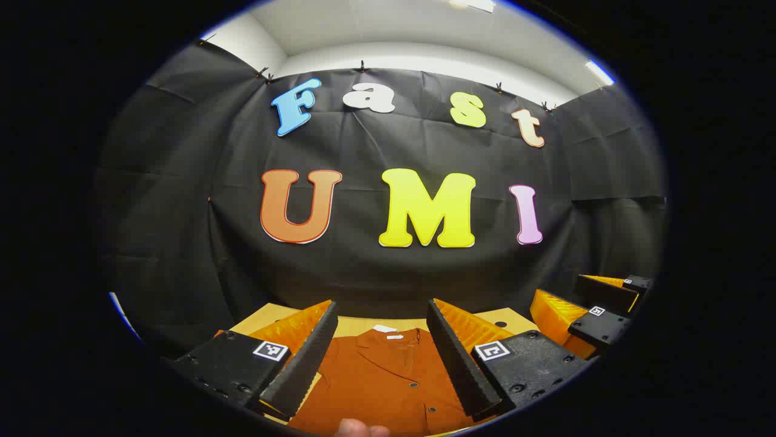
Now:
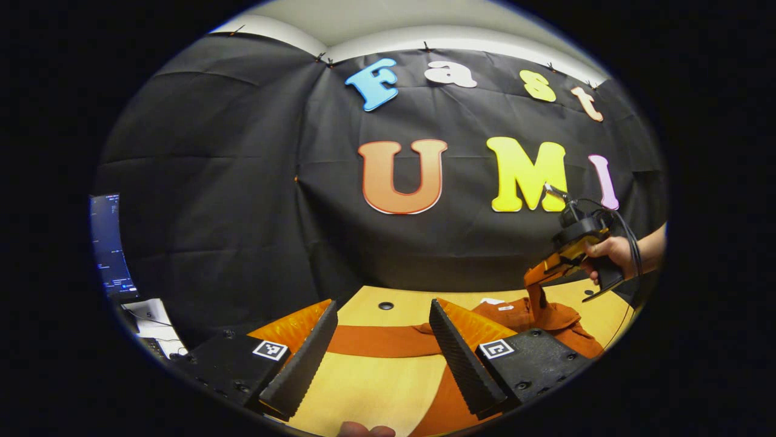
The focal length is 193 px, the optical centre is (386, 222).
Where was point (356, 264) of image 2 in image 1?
[261, 282]
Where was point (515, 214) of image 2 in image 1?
[404, 249]
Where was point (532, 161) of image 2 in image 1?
[431, 195]
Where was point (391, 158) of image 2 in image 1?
[288, 187]
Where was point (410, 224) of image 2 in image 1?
[299, 253]
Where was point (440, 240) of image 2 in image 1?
[325, 269]
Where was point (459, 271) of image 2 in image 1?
[347, 299]
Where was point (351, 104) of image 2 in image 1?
[269, 126]
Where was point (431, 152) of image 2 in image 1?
[325, 183]
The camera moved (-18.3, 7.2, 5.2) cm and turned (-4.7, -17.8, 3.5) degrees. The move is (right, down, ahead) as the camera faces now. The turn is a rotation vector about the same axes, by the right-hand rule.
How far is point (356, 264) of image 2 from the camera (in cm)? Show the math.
Match in image 1: (261, 282)
Lens distortion: too large to triangulate
Estimated depth ~ 77.2 cm
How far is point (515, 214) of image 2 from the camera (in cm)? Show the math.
Match in image 1: (404, 249)
Lens distortion: too large to triangulate
Estimated depth ~ 57.2 cm
